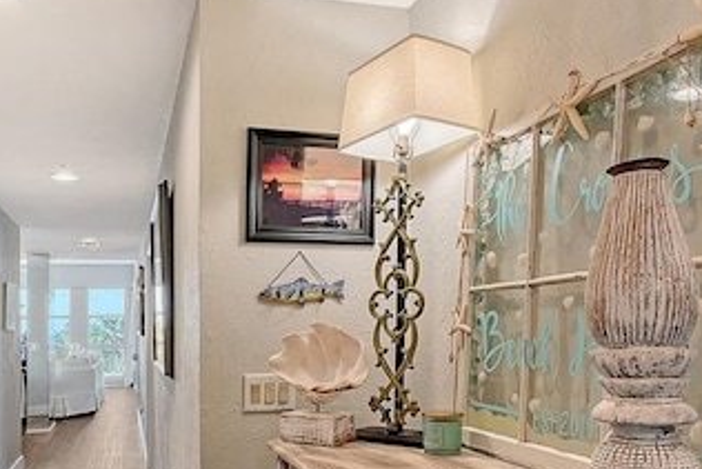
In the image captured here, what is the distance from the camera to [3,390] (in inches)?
191

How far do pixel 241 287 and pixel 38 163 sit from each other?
2.72 metres

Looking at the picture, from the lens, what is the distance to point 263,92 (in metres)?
2.05

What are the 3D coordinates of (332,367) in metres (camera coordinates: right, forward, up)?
(-0.05, 1.73, -0.37)

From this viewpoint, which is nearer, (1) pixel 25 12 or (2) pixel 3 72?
(1) pixel 25 12

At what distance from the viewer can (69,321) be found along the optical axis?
12823mm

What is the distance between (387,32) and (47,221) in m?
5.16

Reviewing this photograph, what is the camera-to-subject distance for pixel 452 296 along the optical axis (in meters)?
1.87

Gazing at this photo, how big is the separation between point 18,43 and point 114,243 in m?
6.40

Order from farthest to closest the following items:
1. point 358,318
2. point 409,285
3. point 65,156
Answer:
point 65,156 → point 358,318 → point 409,285

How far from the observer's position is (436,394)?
1914 millimetres

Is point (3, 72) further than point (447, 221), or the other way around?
point (3, 72)

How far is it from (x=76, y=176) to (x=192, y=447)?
9.76ft

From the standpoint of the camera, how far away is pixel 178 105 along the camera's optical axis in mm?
2771

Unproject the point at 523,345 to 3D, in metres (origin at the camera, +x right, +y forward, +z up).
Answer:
(0.39, 1.49, -0.26)

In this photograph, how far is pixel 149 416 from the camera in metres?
4.97

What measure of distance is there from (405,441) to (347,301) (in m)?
0.56

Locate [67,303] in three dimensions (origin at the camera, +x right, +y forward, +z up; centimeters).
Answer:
(-584, 1281, -143)

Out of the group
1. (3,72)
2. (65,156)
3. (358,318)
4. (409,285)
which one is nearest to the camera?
(409,285)

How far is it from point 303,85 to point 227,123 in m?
0.28

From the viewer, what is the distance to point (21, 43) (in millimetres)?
2363

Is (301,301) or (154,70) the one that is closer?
(301,301)

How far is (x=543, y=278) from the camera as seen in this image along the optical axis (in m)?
1.44
